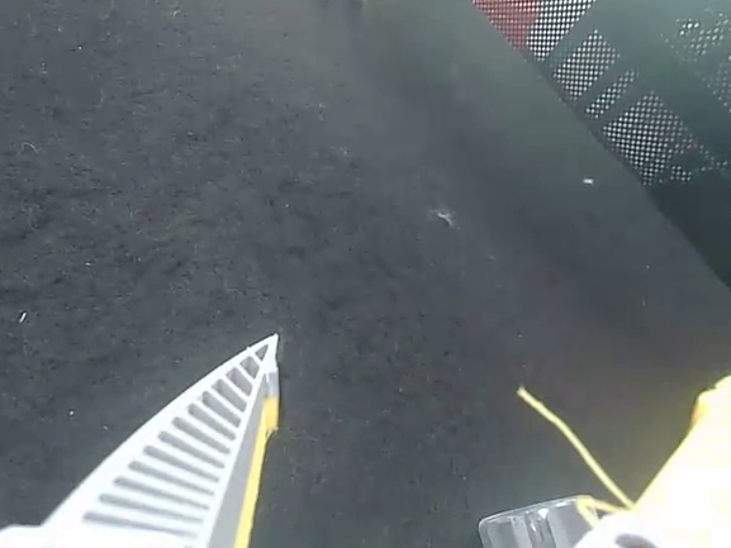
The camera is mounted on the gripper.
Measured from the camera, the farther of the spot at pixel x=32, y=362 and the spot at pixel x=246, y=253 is the spot at pixel x=246, y=253.
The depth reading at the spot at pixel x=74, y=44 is twenty-five centimetres.
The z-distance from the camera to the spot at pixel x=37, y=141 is twenty-two centimetres.
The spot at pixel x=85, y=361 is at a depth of nineteen centimetres.
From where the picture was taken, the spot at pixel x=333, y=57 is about thirty-four centimetres away.
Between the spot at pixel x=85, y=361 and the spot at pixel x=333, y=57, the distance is twenty-three centimetres.
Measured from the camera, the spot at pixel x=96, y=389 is eighteen centimetres away.
